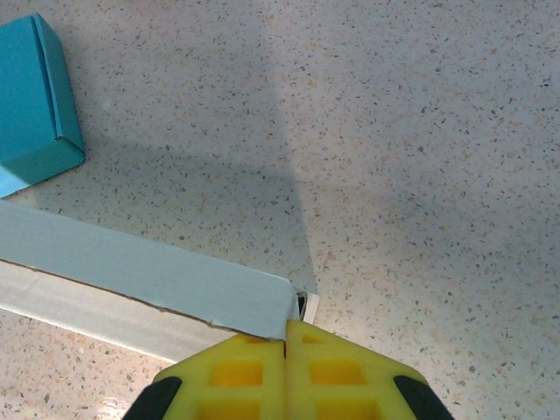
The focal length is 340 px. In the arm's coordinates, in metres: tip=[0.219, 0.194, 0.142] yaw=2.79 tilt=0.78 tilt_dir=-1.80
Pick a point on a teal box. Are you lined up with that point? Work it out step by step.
Teal box: at (41, 142)
Where the gripper would land if lowered straight down: (310, 331)
Offset right in the image ≈ -0.189 m
Offset up in the image ≈ 0.133 m
Image right, in the arm's axes = (cos(yaw), sin(yaw)) = (cos(2.79), sin(2.79)) = (-0.939, 0.344)
Image up, in the arm's axes = (-sin(yaw), cos(yaw)) = (-0.344, -0.939)
Move = offset right * image right + offset up * image up = -0.189 * (-0.939, 0.344) + 0.133 * (-0.344, -0.939) = (0.132, -0.190) m
Target = tip + move = (0.219, 0.194) + (0.132, -0.190) = (0.351, 0.004) m
Distance to move = sqrt(0.132^2 + (-0.190)^2) = 0.231 m
Lined up (within 0.02 m)? 0.231 >= 0.02, so no
